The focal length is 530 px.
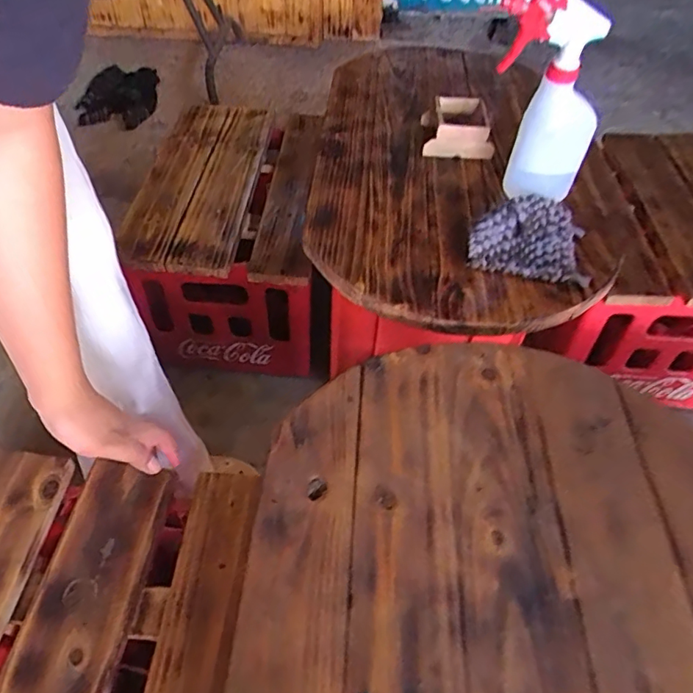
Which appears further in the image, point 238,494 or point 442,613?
point 238,494

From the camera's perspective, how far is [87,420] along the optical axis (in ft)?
1.383

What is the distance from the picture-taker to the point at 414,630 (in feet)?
1.204

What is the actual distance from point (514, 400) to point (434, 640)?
214 mm

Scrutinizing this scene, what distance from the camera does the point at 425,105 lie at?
76.9 centimetres

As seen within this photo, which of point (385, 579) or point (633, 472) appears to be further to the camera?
point (633, 472)

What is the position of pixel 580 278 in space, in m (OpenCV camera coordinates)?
(0.254, -0.075, 0.586)

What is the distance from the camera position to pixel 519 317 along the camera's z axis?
22.07 inches

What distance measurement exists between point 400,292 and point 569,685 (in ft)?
1.188

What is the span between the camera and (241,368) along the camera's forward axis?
35.85 inches

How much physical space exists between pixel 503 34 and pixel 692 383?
102.3 centimetres

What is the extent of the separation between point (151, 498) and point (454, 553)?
283 mm

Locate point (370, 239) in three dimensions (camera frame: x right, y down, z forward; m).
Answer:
(0.028, -0.125, 0.618)

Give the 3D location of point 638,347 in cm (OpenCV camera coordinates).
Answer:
(47.2, 0.0, 88.0)

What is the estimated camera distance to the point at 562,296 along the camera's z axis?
1.890ft

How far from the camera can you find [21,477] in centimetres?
50.4

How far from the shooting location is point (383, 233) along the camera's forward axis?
24.58 inches

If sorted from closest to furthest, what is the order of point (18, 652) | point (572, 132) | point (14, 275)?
1. point (14, 275)
2. point (18, 652)
3. point (572, 132)

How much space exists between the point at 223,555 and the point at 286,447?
4.86 inches

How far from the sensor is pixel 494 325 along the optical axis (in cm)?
55.5

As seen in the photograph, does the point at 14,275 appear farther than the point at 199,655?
No

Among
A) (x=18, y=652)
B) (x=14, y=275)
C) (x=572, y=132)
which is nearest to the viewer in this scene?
(x=14, y=275)

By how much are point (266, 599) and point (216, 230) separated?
1.708 feet
